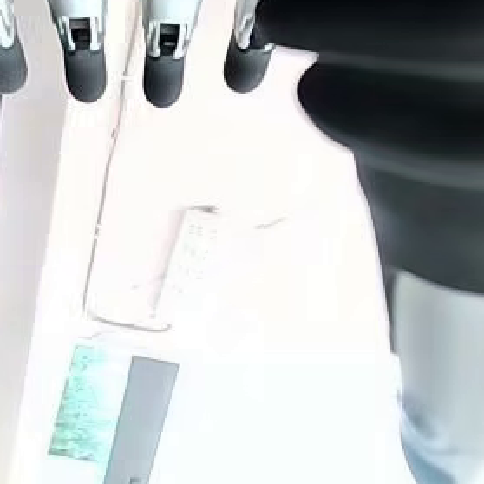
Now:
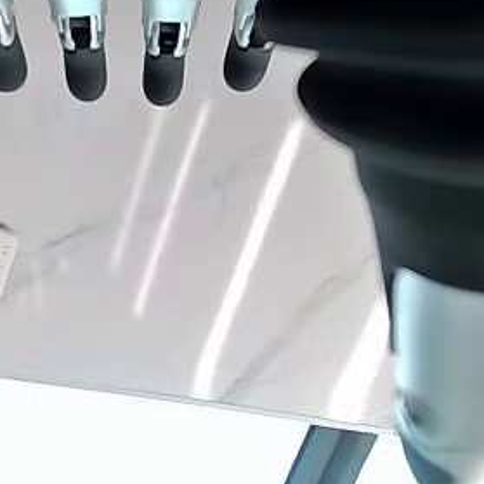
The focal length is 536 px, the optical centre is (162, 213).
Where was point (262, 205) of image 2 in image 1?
out of view
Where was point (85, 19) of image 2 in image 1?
on the gripper
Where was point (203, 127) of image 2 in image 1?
hidden
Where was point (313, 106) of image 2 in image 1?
on the gripper
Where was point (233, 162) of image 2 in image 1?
hidden
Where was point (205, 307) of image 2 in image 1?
hidden
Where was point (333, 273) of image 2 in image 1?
out of view
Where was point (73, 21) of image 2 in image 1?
on the gripper
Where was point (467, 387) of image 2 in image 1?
on the gripper
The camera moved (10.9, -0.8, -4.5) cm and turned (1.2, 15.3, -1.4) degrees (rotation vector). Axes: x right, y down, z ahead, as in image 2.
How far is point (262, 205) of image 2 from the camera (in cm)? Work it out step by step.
Same point in image 1: out of view, so can't triangulate
Depth by eye ≈ 98.6 cm
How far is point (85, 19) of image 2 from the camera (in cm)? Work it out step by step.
Same point in image 1: it moves with the camera, so can't triangulate
Depth by eye ≈ 15.5 cm
